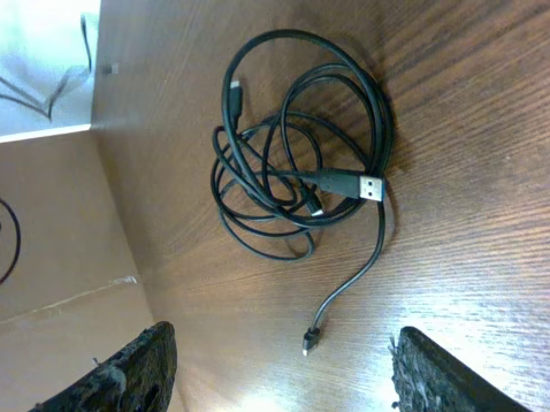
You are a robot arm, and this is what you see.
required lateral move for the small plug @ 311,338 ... right
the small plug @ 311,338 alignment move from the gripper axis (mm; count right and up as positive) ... 17, -152
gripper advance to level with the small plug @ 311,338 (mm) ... 159
